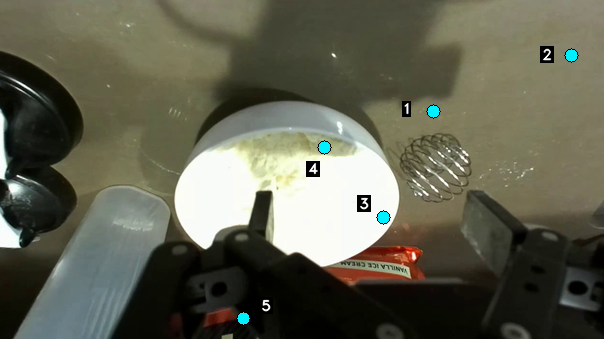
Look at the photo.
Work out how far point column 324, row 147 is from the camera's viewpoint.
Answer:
22.1 cm
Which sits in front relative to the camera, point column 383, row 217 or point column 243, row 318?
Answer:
Point column 243, row 318
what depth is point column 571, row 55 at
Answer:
25.7 cm
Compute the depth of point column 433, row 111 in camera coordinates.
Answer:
28.8 cm
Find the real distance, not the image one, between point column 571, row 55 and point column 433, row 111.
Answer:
10.2 cm
